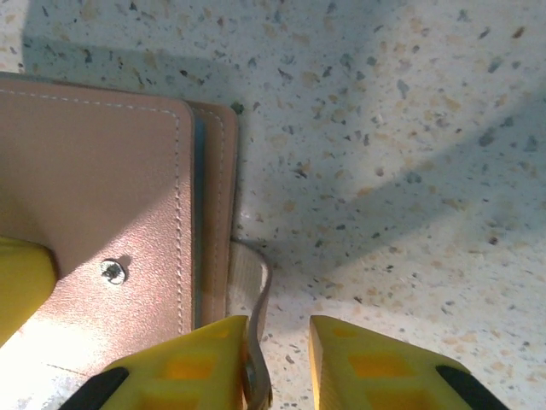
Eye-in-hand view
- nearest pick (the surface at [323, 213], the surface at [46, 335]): The surface at [323, 213].
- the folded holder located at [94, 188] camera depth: 9.2 cm.
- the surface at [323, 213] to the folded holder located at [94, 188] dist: 6.4 cm.
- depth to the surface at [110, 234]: 9.7 cm.
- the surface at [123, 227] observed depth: 9.5 cm.
